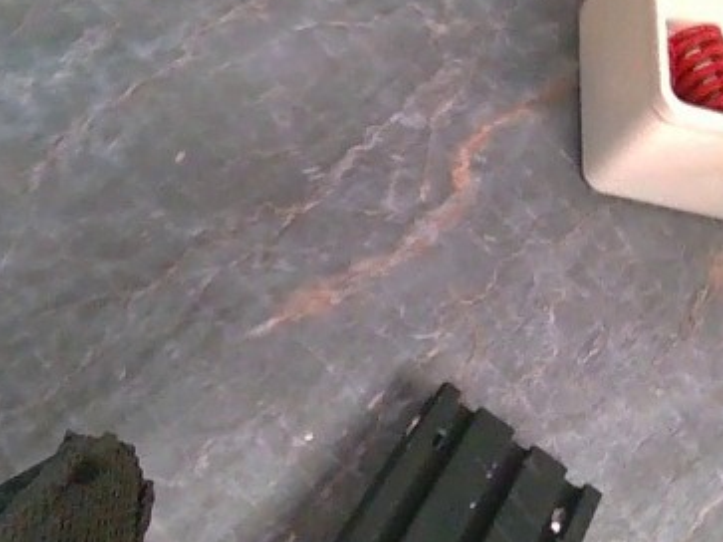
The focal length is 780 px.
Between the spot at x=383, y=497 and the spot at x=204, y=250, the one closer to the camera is the spot at x=383, y=497.
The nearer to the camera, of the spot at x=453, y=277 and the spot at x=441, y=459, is the spot at x=441, y=459.
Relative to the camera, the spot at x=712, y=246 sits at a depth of 30.5 centimetres.
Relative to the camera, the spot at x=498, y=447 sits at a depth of 23.4 centimetres.
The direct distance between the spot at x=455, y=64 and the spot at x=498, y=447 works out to 15.7 centimetres.
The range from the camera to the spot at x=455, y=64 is 31.3 centimetres.
